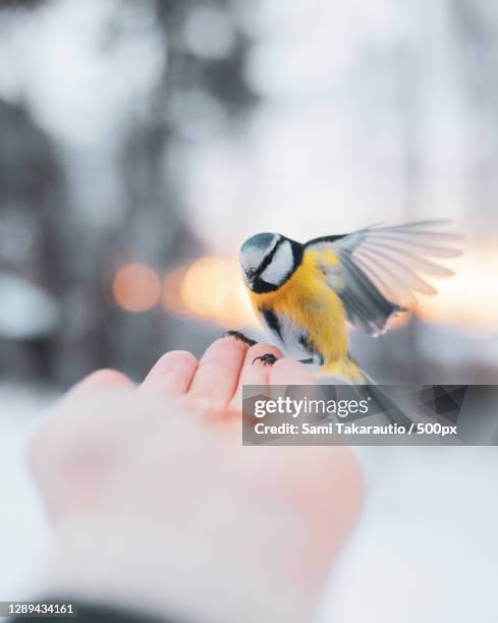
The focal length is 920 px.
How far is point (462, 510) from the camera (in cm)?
37.2
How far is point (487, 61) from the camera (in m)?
0.424
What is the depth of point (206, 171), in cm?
49.1
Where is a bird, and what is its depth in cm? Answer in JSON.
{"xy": [341, 288], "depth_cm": 35.0}
